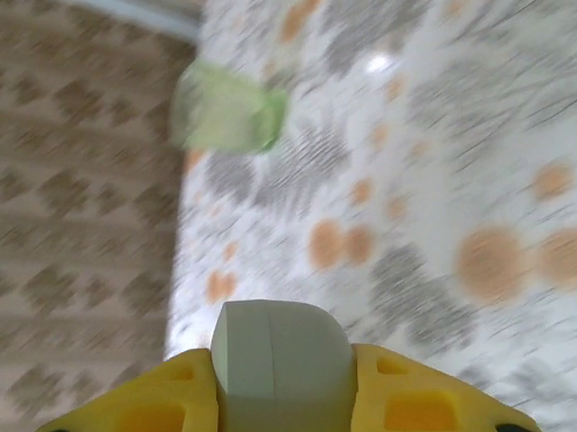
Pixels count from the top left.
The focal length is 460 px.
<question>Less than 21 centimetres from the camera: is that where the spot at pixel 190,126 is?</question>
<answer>No.</answer>
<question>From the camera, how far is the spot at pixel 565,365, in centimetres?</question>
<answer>Estimated at 21.0 centimetres.</answer>
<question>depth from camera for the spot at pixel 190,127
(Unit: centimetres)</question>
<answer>It's 44.2 centimetres away.</answer>
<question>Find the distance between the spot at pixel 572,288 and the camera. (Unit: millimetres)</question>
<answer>Maybe 212 millimetres.</answer>
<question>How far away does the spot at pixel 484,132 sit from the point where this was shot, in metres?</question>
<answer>Roughly 0.259 metres.</answer>
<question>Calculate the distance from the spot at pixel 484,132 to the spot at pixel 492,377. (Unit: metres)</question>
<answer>Around 0.132 metres.</answer>
